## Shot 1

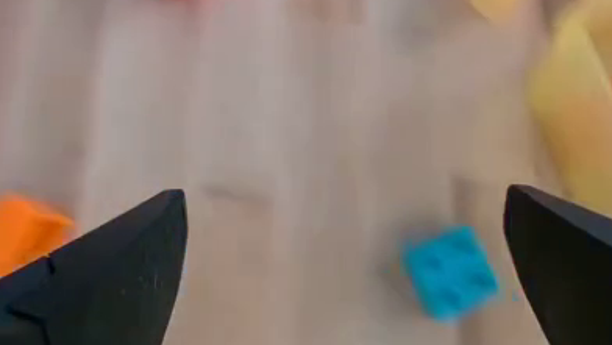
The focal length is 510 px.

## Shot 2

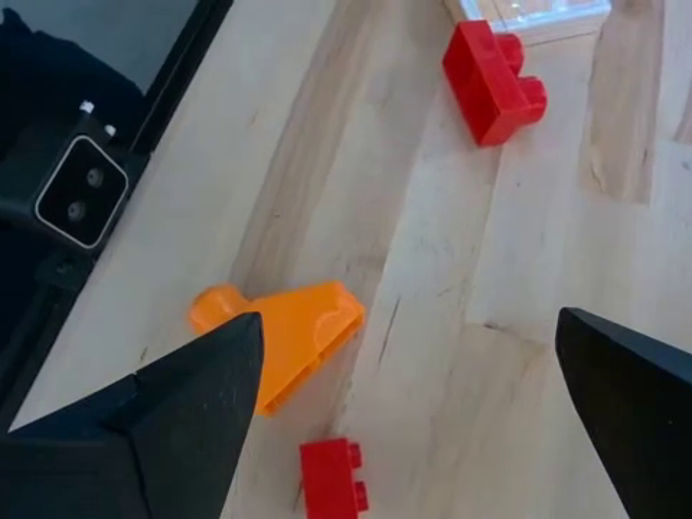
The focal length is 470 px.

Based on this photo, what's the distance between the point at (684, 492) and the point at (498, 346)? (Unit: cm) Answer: Around 16.4 cm.
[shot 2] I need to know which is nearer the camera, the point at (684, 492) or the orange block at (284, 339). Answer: The point at (684, 492).
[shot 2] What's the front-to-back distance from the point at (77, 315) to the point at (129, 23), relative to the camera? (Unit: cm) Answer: Around 6.4 cm.
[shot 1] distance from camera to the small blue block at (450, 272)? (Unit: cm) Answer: Around 22.3 cm.
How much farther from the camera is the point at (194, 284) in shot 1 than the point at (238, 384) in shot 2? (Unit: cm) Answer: 14.6 cm.
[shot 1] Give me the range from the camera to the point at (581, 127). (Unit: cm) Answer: Around 22.6 cm.
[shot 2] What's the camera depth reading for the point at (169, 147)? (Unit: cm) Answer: Around 27.1 cm.
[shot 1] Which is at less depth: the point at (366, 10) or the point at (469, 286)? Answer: The point at (469, 286).
